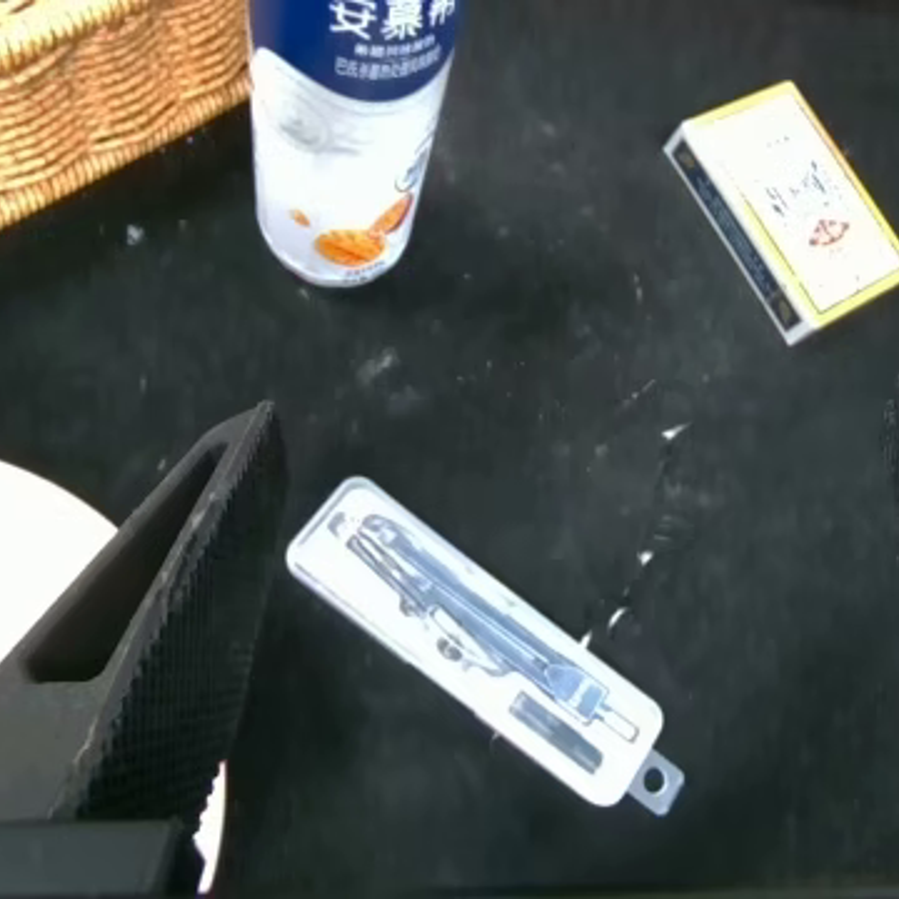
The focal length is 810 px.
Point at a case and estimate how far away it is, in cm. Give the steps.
Location: (473, 635)
Opposite edges: (314, 515), (645, 773)
Span in pixels = sqrt((645 - 314)**2 + (773 - 515)**2) = 420 px
True span ~ 12.7 cm
Depth = focal length * true span / span in pixels = 810 * 12.7 / 420 = 24.5 cm
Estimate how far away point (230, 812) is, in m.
0.223
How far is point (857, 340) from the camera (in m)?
0.329
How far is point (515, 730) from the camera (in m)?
0.240
